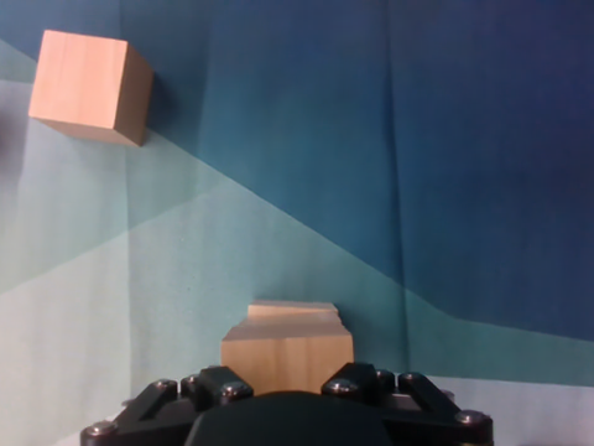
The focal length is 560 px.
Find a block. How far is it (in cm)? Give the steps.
Location: (93, 76)
Endpoints: (35, 79), (149, 96)
Span in the image = sqrt((149 - 35)**2 + (96 - 79)**2) = 115 px
Physical span ~ 7.8 cm
Depth = focal length * physical span / span in the image = 560 * 7.8 / 115 = 38.0 cm
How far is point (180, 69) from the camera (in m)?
0.434
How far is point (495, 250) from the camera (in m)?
0.424
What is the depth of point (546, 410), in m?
0.414
